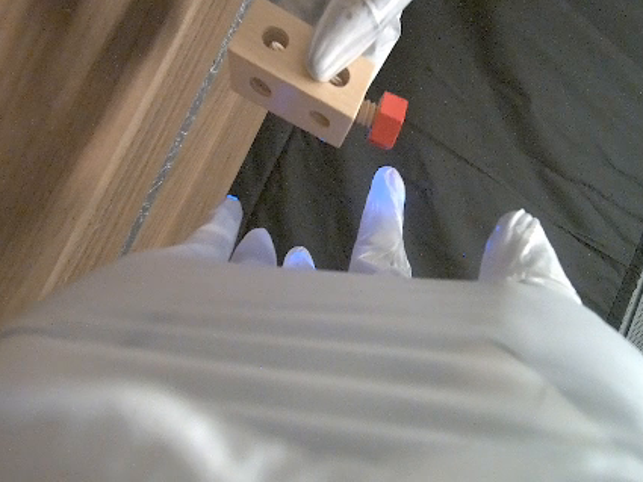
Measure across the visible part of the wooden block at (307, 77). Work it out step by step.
Physical size ~ 6.0 cm
Edges: (233, 36), (359, 106)
Size in the image = sqrt((359 - 233)**2 + (106 - 36)**2) = 144 px
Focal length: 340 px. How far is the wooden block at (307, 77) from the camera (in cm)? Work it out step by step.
Distance from the camera = focal length * physical size / size in the image = 340 * 6.0 / 144 = 14.2 cm
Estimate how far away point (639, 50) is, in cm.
71.6
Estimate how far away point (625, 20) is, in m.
0.712
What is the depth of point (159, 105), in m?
0.281
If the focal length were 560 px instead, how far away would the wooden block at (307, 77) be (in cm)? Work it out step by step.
Distance from the camera = focal length * physical size / size in the image = 560 * 6.0 / 144 = 23.3 cm
